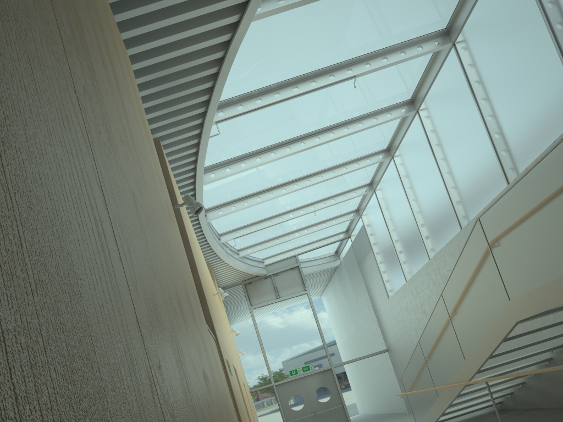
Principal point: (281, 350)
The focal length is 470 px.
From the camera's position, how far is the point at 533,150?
635 cm

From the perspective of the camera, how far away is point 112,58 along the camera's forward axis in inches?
85.9

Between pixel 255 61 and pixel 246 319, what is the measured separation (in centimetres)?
939

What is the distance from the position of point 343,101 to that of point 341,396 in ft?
29.6

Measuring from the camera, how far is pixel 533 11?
18.6 feet

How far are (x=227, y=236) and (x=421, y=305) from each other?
17.1ft

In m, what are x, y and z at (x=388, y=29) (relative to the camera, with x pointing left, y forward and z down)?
(-1.56, 6.81, -4.68)

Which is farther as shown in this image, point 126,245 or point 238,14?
point 238,14

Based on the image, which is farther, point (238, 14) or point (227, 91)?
point (227, 91)

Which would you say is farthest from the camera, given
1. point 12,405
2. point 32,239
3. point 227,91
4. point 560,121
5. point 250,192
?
point 250,192

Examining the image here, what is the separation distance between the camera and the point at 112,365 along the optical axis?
72cm

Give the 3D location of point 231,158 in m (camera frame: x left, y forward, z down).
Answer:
(0.93, 8.63, -3.55)

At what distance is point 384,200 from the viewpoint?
11988mm

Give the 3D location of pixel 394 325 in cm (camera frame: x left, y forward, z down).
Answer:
(-337, 1392, -75)

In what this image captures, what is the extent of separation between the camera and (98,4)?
2302 mm

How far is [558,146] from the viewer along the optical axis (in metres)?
3.84

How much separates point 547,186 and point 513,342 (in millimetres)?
4505

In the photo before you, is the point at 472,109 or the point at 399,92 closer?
the point at 472,109

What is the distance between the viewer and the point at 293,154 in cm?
885

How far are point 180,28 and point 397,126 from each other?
6.23 m

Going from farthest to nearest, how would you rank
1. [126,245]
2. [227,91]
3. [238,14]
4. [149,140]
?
[227,91] → [238,14] → [149,140] → [126,245]

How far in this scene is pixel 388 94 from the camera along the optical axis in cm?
852

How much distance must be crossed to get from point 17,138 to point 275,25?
657 cm
